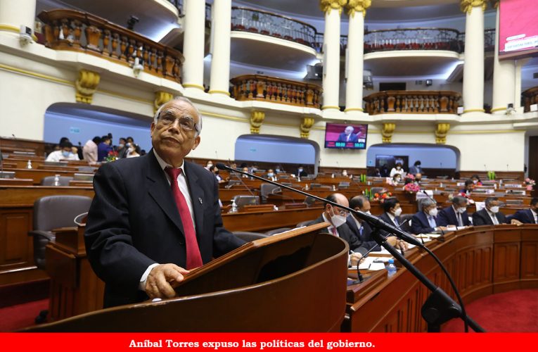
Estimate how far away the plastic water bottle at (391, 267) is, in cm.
192.7
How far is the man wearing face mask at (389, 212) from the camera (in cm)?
407.0
